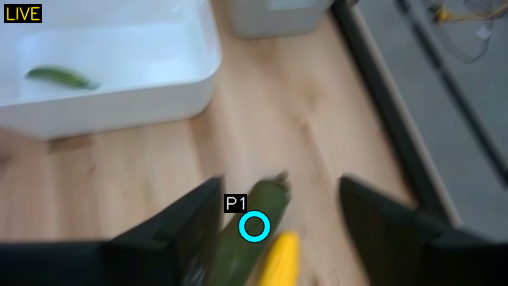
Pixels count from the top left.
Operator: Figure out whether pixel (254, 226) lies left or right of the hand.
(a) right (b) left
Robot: (b)
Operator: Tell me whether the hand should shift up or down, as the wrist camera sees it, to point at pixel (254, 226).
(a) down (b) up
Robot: (a)
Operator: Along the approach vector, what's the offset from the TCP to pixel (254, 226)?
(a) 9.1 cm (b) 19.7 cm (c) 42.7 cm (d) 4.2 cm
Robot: (a)
